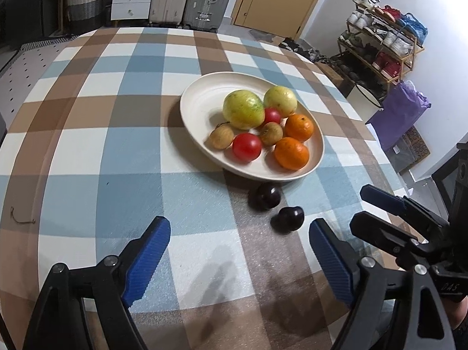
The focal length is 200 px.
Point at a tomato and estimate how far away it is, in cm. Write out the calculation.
Pixel: (245, 145)
Opposite edges: (232, 142), (260, 152)
Size in the image = √((260 − 232)² + (152 − 142)²) = 30 px
Physical size ≈ 4.1 cm
Distance from the camera = focal length × physical size / size in the image = 200 × 4.1 / 30 = 27.3 cm
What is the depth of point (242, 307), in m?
0.183
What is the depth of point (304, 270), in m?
0.230
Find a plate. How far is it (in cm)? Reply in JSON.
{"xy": [201, 100], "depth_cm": 34.4}
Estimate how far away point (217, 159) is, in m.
0.250
